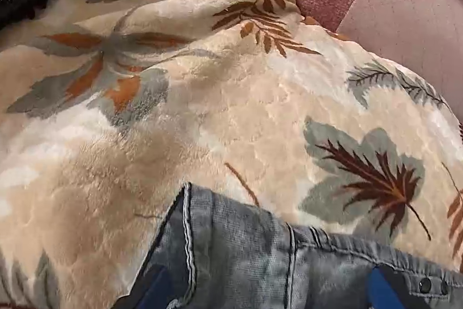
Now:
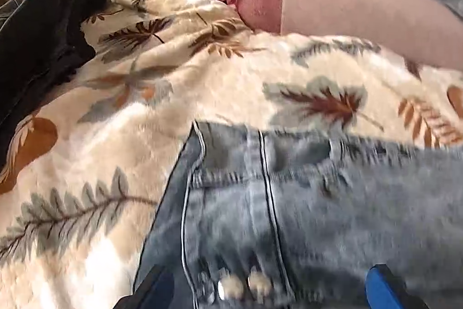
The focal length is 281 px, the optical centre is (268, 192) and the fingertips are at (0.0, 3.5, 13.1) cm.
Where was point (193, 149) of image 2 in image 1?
[176, 243]
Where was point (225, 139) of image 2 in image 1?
[235, 238]
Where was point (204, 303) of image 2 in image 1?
out of view
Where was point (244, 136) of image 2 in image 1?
[268, 240]
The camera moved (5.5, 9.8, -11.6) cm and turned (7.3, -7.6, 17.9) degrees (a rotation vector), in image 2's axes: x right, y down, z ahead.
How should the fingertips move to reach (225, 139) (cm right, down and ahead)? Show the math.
Match in image 1: (235, 238)
Lens distortion: small
Without the rotation = (235, 238) rotated by (-7.3, 7.6, -17.9) degrees = (293, 277)
Parallax in y = 277 - 139 = 138 px
Pixels from centre = 277 - 192 = 85 px
Depth = (focal length * move down - pixels from centre * move ahead) / parallax = (281 * 9.8 - 85 * (-11.6)) / 138 = (2753.8 - (-986)) / 138 = 3739.8 / 138 = 27.1 cm
Right of the camera = (x - centre x) * depth / focal length = (225 - 268) * 27.1 / 281 = -4.1 cm
Down from the camera = (y - centre y) * depth / focal length = (139 - 192) * 27.1 / 281 = -5.1 cm
Offset = (right, down, depth) - fingertips = (-4.1, -5.1, 27.1) - (0.0, 3.5, 13.1) = (-4.1, -8.6, 14.0) cm
Between the fingers? no
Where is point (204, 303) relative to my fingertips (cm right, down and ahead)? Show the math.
Match in image 1: out of view, so can't triangulate
Estimated depth ≈ 16.3 cm
Right of the camera ≈ -4.0 cm
Down from the camera ≈ 6.9 cm
Offset = (right, down, depth) - fingertips = (-4.0, 6.9, 16.3) - (0.0, 3.5, 13.1) = (-4.0, 3.4, 3.2) cm
Between the fingers? no
